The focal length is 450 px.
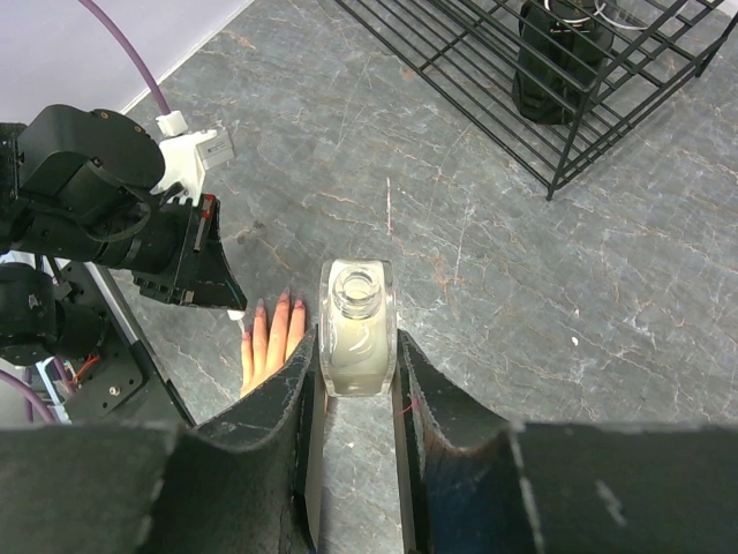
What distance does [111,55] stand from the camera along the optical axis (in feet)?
2.029

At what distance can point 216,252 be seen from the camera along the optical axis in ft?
1.387

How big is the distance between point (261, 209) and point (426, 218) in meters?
0.197

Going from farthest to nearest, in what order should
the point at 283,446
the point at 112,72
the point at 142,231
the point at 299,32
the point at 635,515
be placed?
the point at 112,72
the point at 299,32
the point at 142,231
the point at 283,446
the point at 635,515

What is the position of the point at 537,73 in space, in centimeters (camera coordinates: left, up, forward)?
(-15.7, 18.7, 41.0)

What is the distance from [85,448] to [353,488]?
441mm

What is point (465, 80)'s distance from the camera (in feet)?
1.682

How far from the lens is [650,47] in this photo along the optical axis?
1.525 feet

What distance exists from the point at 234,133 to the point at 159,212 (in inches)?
9.54

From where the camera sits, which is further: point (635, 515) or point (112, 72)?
point (112, 72)

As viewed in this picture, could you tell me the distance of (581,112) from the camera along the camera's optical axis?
12.72 inches

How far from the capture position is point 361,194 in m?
0.509

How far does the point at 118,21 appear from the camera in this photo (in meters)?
0.589

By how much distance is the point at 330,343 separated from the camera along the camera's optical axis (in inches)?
4.94

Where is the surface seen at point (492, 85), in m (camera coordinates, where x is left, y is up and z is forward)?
(-0.141, 0.215, 0.502)

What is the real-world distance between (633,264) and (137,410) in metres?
0.541

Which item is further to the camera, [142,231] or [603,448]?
[142,231]

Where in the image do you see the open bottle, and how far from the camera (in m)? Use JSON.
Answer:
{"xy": [356, 323], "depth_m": 0.124}
